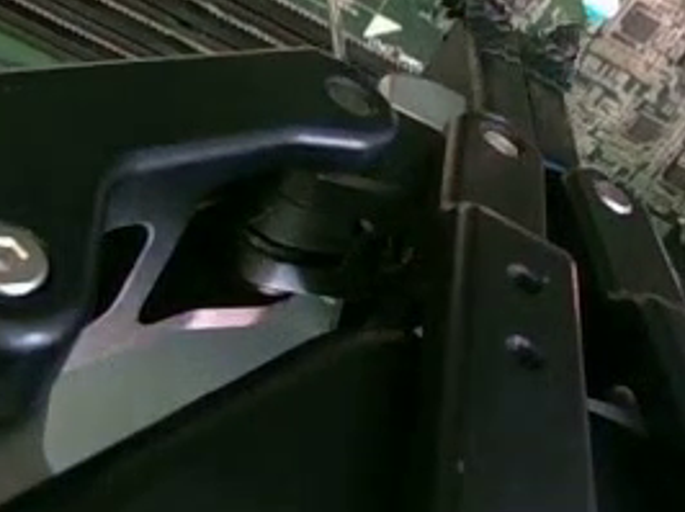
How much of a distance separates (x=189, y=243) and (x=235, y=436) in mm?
40

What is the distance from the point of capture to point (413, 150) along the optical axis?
4.68 inches

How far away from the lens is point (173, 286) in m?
0.107

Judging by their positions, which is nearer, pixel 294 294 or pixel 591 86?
pixel 294 294

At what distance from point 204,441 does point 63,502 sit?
1.1cm

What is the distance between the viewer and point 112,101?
0.308ft

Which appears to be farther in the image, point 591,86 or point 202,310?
point 591,86

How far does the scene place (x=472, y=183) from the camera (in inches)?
4.21

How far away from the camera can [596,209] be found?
11.7 cm

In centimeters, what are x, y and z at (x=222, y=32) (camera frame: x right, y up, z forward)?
(-2.7, 5.0, 22.6)

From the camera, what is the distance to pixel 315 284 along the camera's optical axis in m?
0.112

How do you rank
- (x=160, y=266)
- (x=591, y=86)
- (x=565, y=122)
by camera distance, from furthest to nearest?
1. (x=591, y=86)
2. (x=565, y=122)
3. (x=160, y=266)

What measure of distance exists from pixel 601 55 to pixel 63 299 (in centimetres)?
17.7

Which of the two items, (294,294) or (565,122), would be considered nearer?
(294,294)

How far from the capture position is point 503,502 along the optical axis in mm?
68

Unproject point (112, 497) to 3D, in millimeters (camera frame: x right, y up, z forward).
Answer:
(-14, -15, 66)

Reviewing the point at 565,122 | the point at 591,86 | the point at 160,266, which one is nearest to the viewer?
the point at 160,266

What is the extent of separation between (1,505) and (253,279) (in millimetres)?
48

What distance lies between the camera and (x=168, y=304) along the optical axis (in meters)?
0.105

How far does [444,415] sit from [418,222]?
0.038 m

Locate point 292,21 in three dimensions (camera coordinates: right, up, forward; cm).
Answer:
(-1.1, 5.2, 22.5)

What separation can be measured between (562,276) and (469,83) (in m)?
0.049

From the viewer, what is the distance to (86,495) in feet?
0.217
